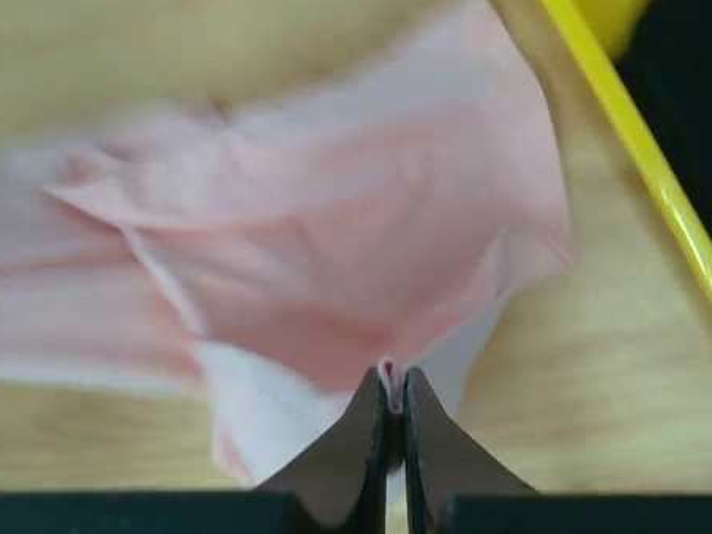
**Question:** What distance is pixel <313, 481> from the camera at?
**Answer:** ~7.9 cm.

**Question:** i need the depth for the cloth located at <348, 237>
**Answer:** ~39.1 cm.

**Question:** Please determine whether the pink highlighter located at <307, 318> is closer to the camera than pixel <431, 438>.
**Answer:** Not in this picture.

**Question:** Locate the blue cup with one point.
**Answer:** Not found.

